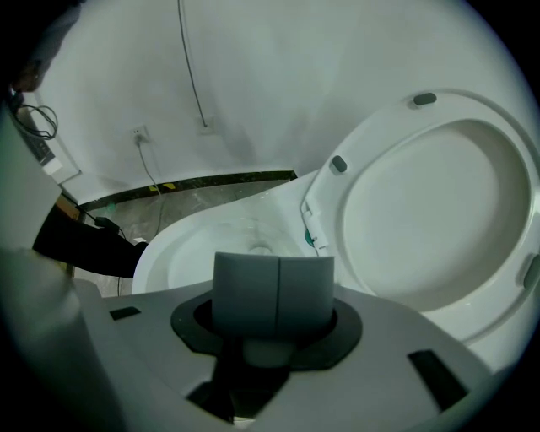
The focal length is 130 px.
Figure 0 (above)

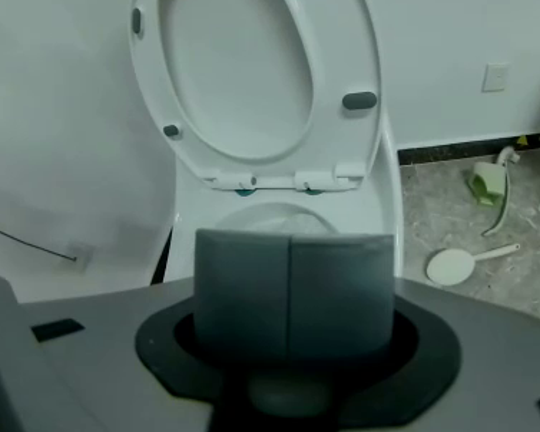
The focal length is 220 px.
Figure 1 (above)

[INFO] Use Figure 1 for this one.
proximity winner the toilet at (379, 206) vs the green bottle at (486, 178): the toilet
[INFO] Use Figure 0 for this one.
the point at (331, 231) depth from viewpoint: 0.244m
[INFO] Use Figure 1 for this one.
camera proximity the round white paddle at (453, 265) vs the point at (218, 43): the point at (218, 43)
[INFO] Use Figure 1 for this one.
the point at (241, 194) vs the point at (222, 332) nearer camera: the point at (222, 332)
